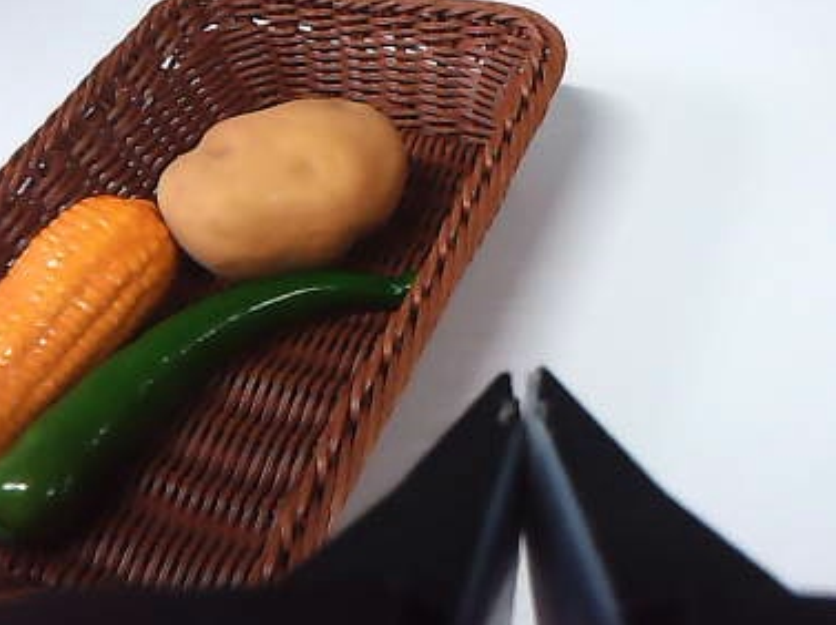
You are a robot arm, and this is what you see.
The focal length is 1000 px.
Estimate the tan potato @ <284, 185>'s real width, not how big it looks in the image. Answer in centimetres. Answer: 6.1
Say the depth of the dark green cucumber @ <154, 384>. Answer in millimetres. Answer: 335
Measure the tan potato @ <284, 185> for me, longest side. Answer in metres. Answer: 0.092
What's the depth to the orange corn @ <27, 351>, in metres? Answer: 0.334
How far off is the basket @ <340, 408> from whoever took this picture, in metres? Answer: 0.292
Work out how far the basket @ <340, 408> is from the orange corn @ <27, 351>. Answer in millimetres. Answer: 119
